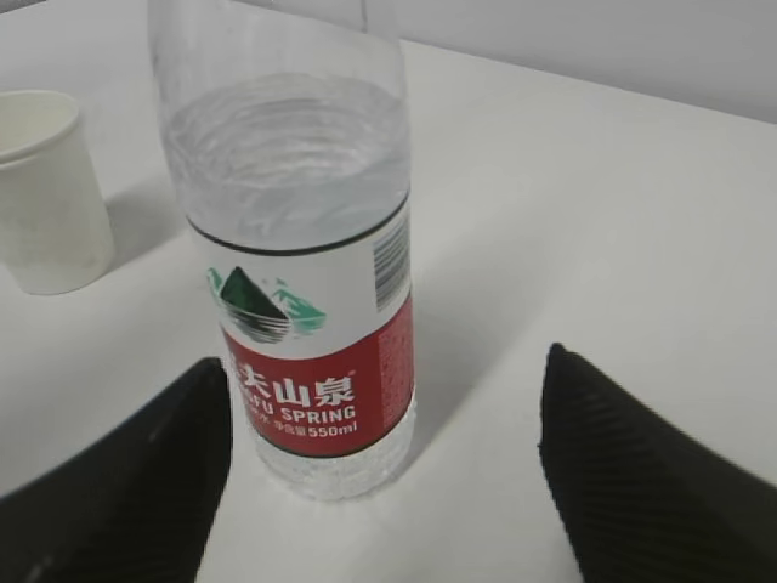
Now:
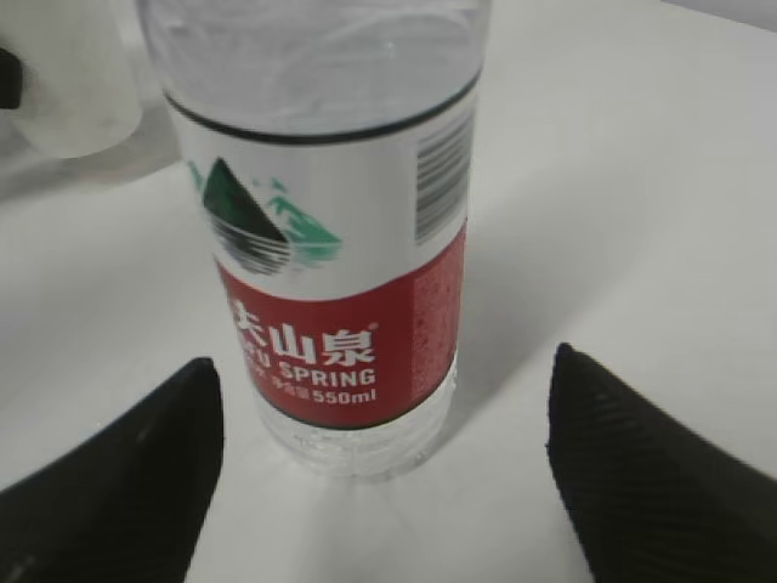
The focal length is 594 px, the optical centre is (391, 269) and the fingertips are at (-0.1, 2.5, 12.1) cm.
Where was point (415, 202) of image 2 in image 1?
[374, 282]
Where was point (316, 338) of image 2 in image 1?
[310, 386]
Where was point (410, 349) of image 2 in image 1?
[380, 387]
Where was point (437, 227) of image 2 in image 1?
[391, 297]
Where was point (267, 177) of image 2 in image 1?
[272, 277]
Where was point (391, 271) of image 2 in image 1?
[362, 331]
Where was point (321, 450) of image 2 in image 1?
[314, 477]
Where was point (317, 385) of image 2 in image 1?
[311, 423]
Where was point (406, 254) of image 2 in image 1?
[371, 318]
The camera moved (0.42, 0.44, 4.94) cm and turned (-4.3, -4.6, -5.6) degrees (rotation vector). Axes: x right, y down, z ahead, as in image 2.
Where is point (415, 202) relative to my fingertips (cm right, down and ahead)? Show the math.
Same point in image 1: (374, 282)
Lens distortion: small
Corrected for the turn = (374, 282) rotated by (4.3, 4.6, 5.6) degrees = (423, 238)
Shift in y = 238 - 202 = 36 px
Pixels from centre = 238 - 269 = -31 px
Depth = (focal length × move down - pixels from centre × move ahead) / shift = (594 × 0.44 - (-31) × 4.94) / 36 = (261.36 - (-153.14)) / 36 = 414.5 / 36 = 11.5 cm
Right of the camera = (x - centre x) × depth / focal length = (415 - 391) × 11.5 / 594 = 0.5 cm
Down from the camera = (y - centre y) × depth / focal length = (202 - 269) × 11.5 / 594 = -1.3 cm
Offset = (right, down, depth) - fingertips = (0.5, -1.3, 11.5) - (-0.1, 2.5, 12.1) = (0.6, -3.8, -0.6) cm
Would the fingertips close on that exact spot? no
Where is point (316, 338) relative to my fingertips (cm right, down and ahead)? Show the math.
Same point in image 1: (310, 386)
Lens distortion: small
Corrected for the turn = (310, 386) rotated by (4.3, 4.6, 5.6) degrees = (350, 334)
Shift in x = 350 - 316 = 34 px
Pixels from centre = 350 - 391 = -41 px
Depth = (focal length × move right - pixels from centre × move ahead) / shift = (594 × 0.42 - (-41) × 4.94) / 34 = (249.48 - (-202.54)) / 34 = 452.02 / 34 = 13.3 cm
Right of the camera = (x - centre x) × depth / focal length = (316 - 391) × 13.3 / 594 = -1.7 cm
Down from the camera = (y - centre y) × depth / focal length = (338 - 269) × 13.3 / 594 = 1.5 cm
Offset = (right, down, depth) - fingertips = (-1.7, 1.5, 13.3) - (-0.1, 2.5, 12.1) = (-1.6, -1.0, 1.2) cm
Would the fingertips close on that exact spot? no
